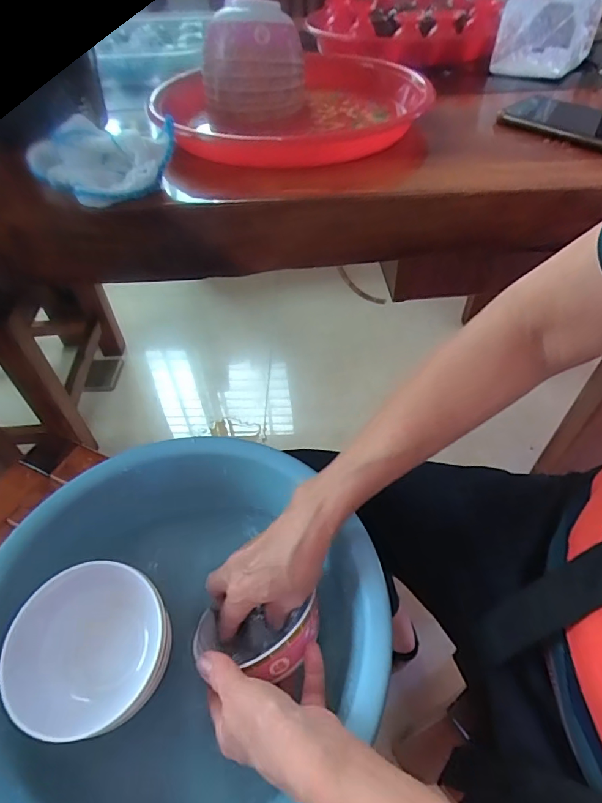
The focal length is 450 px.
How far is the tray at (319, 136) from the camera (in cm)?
47.0
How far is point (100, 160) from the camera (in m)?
0.379
